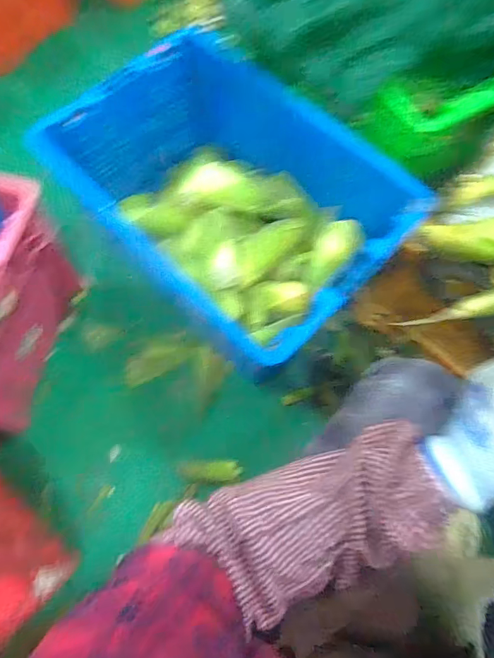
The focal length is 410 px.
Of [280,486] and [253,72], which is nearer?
[280,486]

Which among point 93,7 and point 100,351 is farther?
point 93,7

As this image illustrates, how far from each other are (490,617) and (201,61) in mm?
1007

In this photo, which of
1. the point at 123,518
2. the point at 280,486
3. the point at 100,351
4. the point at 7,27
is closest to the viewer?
the point at 280,486

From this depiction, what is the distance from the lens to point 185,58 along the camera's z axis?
81.4 centimetres

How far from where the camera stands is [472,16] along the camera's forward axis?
81.8 centimetres

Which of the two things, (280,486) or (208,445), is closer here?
(280,486)

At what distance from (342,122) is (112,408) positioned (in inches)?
29.80

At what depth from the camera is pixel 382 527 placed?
305mm

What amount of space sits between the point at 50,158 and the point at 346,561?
0.81 m

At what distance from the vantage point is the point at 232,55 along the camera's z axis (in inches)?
32.64

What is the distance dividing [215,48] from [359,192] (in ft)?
1.34

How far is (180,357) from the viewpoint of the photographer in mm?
889

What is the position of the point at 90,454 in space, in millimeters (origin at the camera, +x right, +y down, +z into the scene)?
(-311, 250, 826)

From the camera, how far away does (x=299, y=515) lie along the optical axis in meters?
0.34

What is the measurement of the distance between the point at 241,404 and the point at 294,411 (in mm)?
118

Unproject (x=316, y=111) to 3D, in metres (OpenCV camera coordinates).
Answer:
(0.146, -0.456, 0.864)

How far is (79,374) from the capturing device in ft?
2.84

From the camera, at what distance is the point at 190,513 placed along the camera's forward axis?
0.36 m

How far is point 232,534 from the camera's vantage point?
331mm

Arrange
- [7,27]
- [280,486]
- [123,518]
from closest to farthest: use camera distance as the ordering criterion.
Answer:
[280,486], [123,518], [7,27]

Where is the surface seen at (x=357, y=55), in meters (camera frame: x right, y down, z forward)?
(0.209, -0.520, 0.781)

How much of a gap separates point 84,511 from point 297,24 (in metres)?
1.01
